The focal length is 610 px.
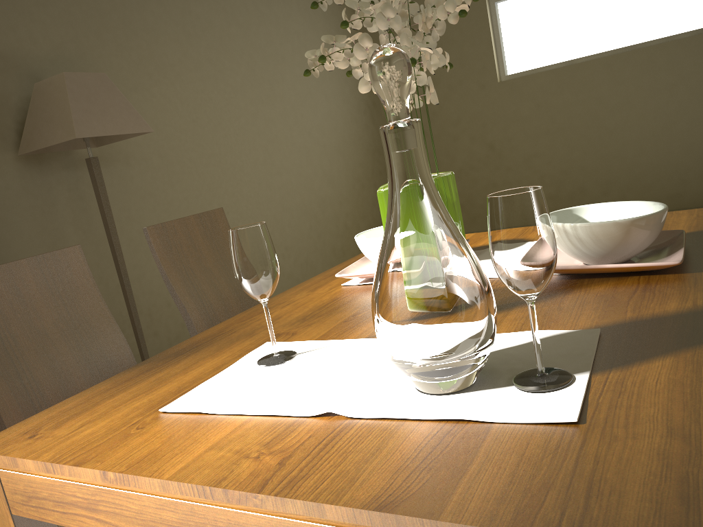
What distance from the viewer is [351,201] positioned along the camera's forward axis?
20.4 feet

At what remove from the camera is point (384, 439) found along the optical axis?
26.7 inches

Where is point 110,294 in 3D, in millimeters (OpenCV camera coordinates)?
(-1461, 189, 3686)

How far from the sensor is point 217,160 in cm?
458

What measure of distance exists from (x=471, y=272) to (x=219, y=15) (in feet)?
15.1

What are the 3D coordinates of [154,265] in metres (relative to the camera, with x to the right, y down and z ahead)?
(-1.29, 0.01, 4.00)

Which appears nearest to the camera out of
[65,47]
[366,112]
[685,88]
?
[65,47]

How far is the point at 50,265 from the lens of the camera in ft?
4.90

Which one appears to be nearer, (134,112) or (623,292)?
(623,292)

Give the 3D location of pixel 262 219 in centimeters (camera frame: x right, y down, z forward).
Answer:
(-73, -36, 499)

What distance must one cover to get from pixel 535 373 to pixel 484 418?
0.12 metres

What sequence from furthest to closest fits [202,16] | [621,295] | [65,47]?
[202,16] → [65,47] → [621,295]

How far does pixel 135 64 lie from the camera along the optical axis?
3.99 meters

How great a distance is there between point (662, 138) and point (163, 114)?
4456mm

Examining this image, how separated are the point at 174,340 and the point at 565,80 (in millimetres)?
4431

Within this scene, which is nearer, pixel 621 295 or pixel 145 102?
pixel 621 295

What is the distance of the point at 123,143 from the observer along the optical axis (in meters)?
3.86

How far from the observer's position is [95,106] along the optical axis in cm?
311

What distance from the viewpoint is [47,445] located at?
86cm

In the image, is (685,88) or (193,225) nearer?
(193,225)

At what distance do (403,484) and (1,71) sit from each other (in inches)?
137

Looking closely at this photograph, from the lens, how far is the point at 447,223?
727mm

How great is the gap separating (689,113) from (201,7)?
14.2ft
